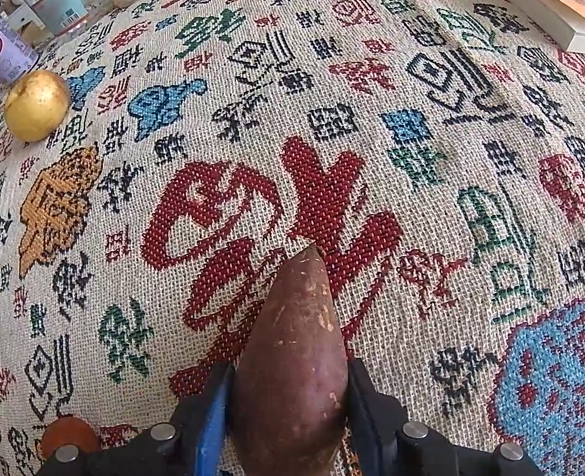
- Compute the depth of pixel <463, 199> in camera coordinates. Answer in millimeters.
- Approximately 137 millimeters.
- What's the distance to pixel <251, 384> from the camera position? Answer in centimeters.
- The depth is 10 centimeters.
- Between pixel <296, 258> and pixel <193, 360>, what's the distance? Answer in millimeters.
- roughly 64 millimeters
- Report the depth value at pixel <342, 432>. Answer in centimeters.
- It's roughly 9 centimeters from the lens.
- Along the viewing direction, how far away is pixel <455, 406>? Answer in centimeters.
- Approximately 11 centimeters.
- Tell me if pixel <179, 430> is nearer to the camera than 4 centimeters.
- nope
